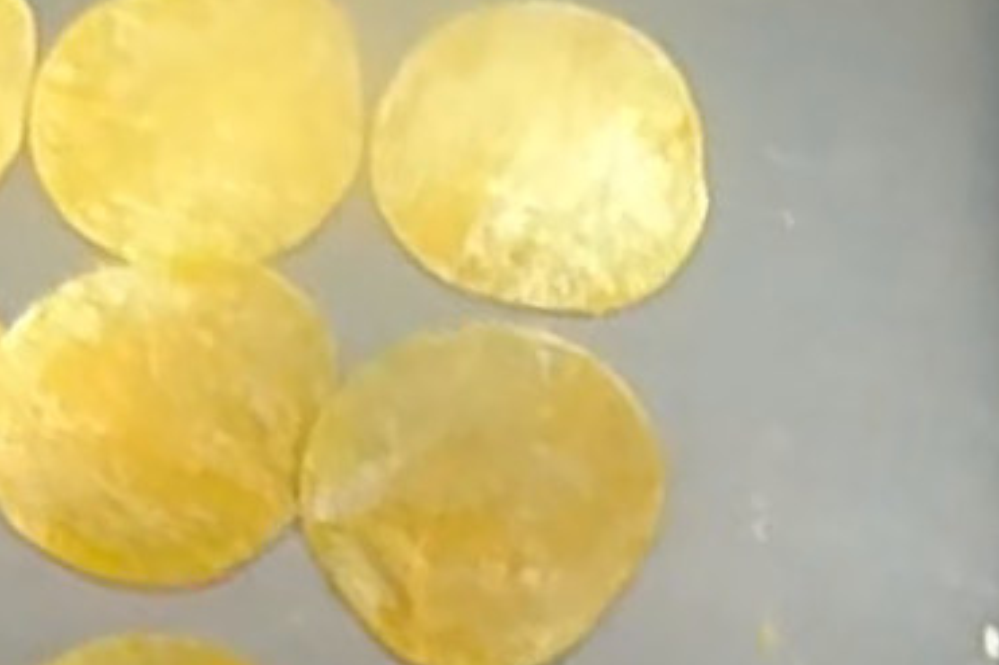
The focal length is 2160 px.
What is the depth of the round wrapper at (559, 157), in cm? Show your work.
Edge pixels: (367, 157), (706, 157)
Actual size ≈ 8.4 cm
Size in pixels = 706 − 367 = 339 px
Distance from the camera = focal length × actual size ÷ size in pixels = 2160 × 8.4 ÷ 339 = 53.5 cm
